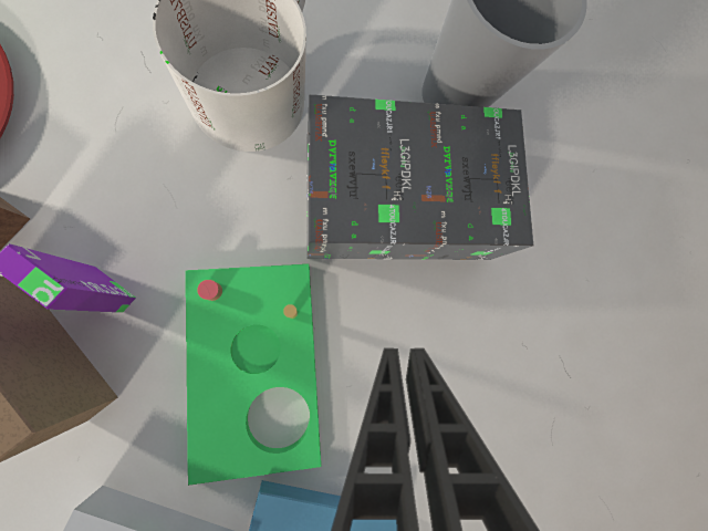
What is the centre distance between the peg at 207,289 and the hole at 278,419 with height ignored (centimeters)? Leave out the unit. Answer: 8.9
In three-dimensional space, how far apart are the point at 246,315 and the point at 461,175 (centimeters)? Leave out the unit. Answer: 15.7
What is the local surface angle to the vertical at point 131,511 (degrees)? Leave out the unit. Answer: 0
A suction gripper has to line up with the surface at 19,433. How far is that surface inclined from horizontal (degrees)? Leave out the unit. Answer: 1
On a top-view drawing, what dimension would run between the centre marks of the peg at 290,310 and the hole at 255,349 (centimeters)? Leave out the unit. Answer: 3.1
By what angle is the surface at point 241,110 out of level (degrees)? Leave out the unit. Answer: 90
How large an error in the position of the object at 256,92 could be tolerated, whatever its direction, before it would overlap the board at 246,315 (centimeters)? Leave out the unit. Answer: 8.2
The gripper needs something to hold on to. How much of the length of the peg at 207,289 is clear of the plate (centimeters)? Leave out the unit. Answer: 1.2
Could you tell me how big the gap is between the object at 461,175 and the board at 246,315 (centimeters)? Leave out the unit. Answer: 0.5
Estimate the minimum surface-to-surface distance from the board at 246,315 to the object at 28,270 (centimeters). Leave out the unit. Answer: 3.1
